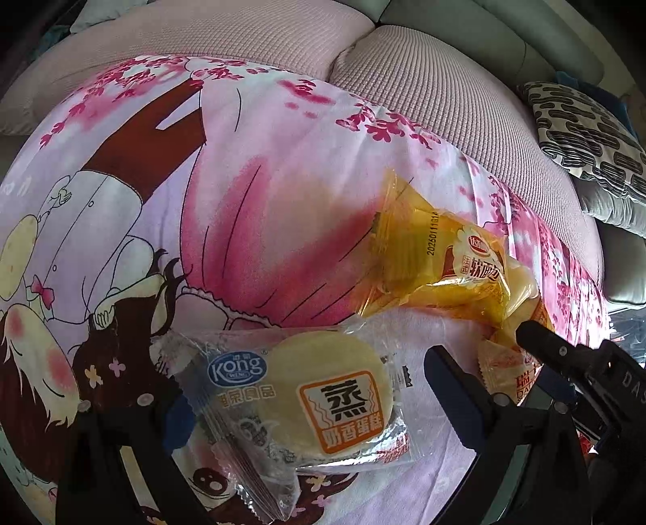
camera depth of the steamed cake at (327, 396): 7.7 centimeters
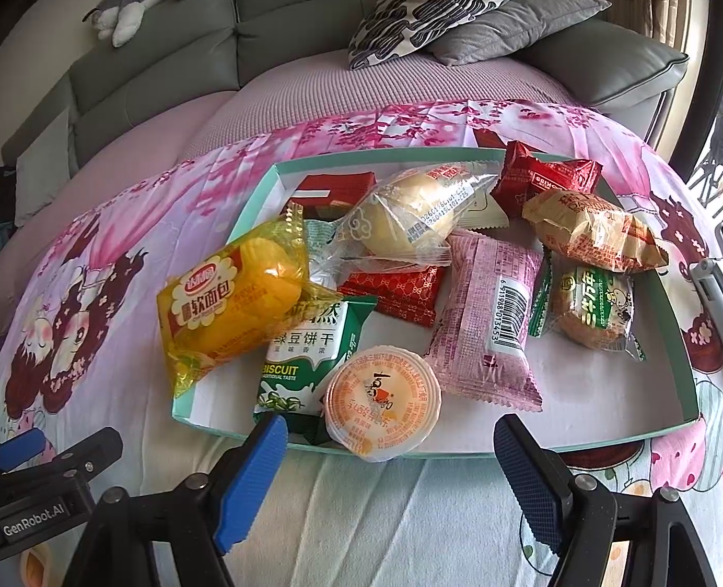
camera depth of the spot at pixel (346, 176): 24.4 centimeters
